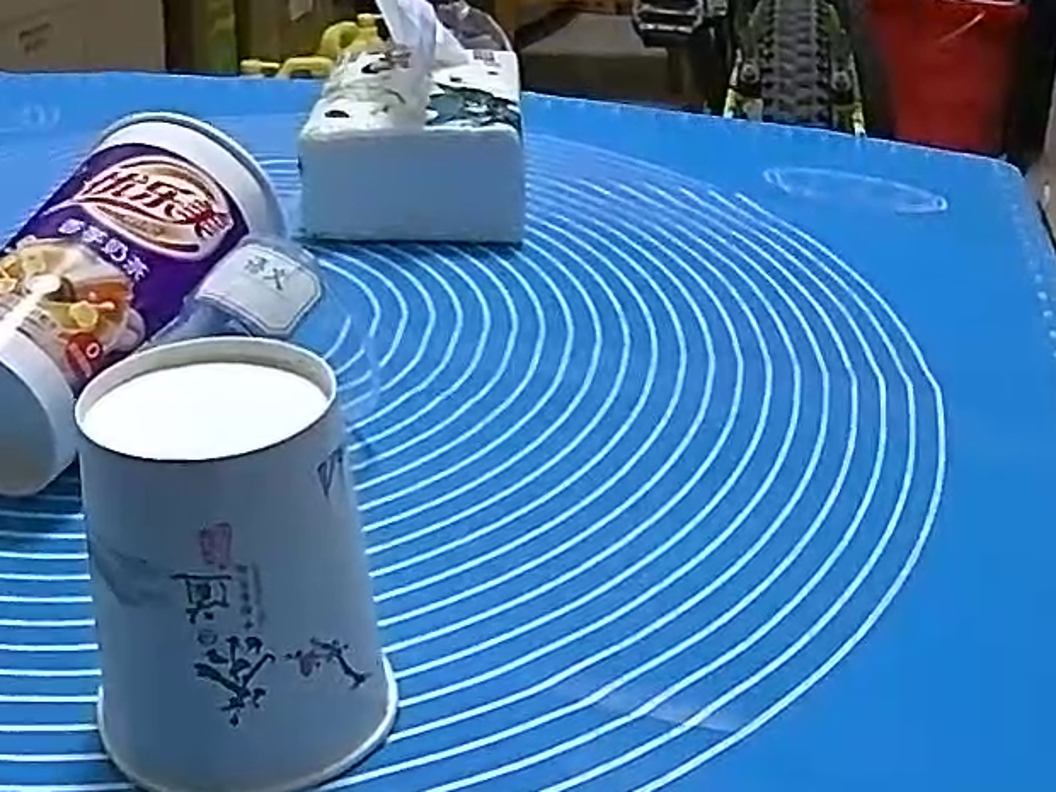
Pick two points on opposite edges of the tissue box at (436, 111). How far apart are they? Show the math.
Actual span ~ 8.4 cm
Edge pixels: (310, 111), (522, 111)
Span in the image = 522 - 310 = 212 px
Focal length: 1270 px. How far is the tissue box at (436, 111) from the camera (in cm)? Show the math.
Distance = focal length * actual span / span in the image = 1270 * 8.4 / 212 = 50.3 cm
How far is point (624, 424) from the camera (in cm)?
37.8
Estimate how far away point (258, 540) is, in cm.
22.7
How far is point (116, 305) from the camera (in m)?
0.34
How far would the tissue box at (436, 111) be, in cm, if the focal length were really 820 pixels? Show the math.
Distance = focal length * actual span / span in the image = 820 * 8.4 / 212 = 32.5 cm
